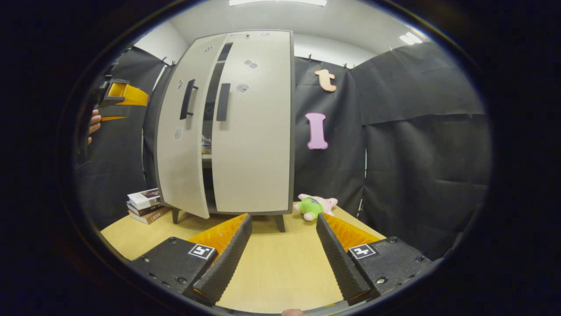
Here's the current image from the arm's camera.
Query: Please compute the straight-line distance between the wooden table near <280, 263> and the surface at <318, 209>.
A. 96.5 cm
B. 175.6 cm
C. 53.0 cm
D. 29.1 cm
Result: D
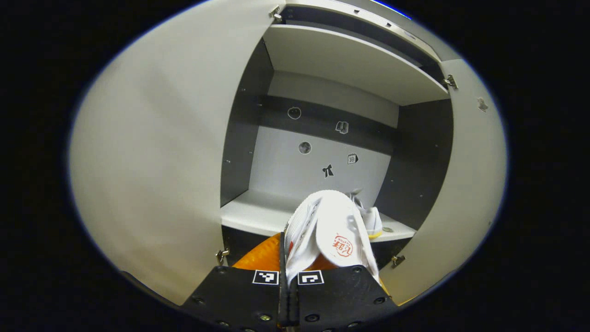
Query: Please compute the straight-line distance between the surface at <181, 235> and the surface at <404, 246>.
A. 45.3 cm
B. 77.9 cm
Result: A
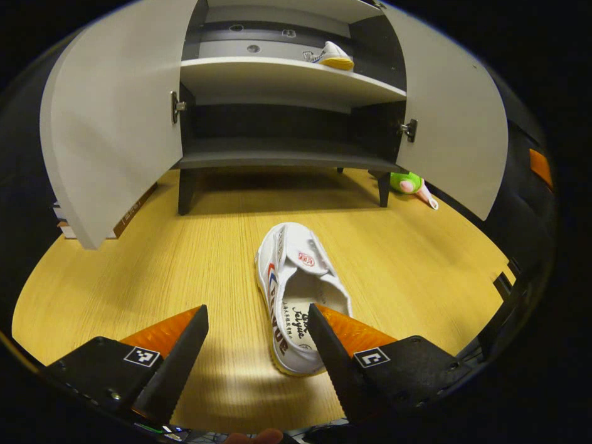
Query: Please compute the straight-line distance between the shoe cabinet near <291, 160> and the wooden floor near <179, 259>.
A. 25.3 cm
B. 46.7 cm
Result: A
